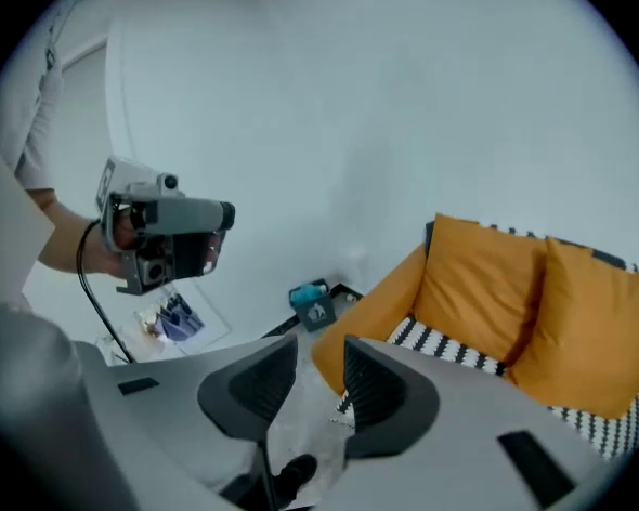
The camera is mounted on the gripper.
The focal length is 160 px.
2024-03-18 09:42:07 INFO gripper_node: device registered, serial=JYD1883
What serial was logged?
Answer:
The logged serial is JYD1883.
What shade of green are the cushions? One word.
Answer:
Orange
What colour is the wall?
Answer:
The wall is white.
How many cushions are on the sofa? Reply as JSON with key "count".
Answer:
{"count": 2}
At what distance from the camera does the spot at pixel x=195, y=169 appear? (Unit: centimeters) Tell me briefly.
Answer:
Close to 69.6 centimetres.
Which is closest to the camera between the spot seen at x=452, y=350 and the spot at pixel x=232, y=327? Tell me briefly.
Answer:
Closer: the spot seen at x=452, y=350
